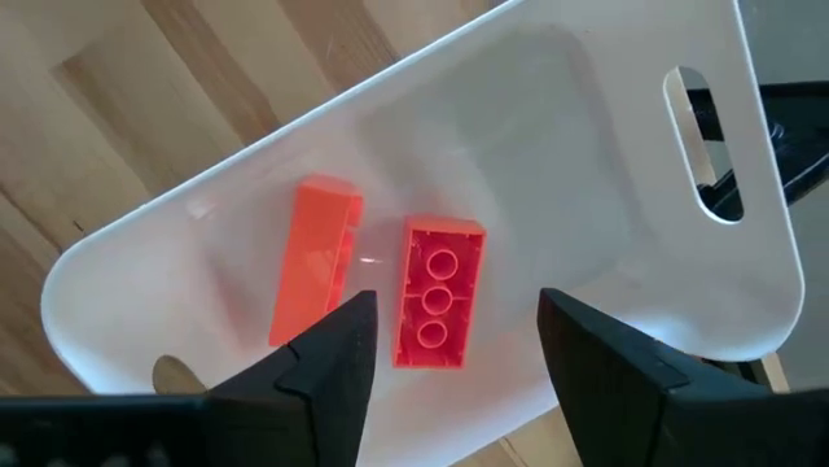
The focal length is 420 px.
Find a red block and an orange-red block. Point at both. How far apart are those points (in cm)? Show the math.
Red block: pixel (444, 239), depth ~ 17.5 cm
Orange-red block: pixel (329, 200), depth ~ 15.6 cm
Offset in the image plane ~ 4.6 cm
Depth offset = 17.5 - 15.6 = 1.9 cm
Total distance = sqrt(offset in the image plane**2 + depth offset**2) = sqrt(4.6**2 + 1.9**2) = 5.0 cm
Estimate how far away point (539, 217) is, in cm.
19.9
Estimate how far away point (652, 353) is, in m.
0.069
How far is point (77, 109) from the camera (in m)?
0.163
